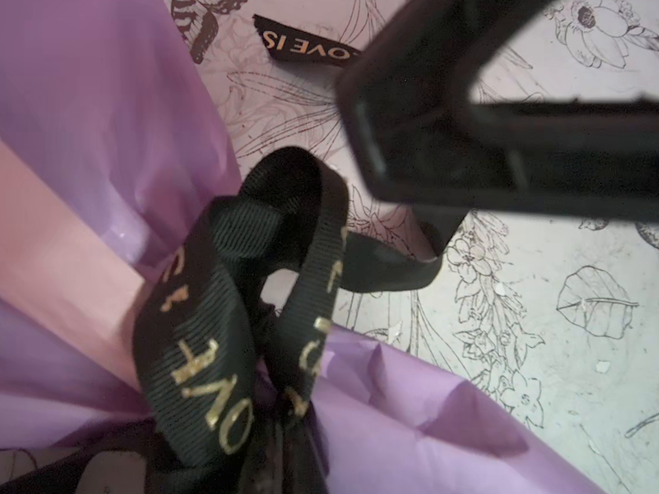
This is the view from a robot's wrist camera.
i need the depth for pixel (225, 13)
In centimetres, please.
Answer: About 18.9 cm.
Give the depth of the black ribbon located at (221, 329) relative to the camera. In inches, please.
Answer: Its depth is about 2.9 in.
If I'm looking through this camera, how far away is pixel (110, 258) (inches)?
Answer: About 3.1 in.
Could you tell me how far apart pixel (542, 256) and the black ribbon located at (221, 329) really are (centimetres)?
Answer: Roughly 18.4 cm in a straight line.
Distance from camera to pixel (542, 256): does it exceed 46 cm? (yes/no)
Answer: No
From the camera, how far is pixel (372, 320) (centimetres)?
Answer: Roughly 16.5 cm from the viewpoint.
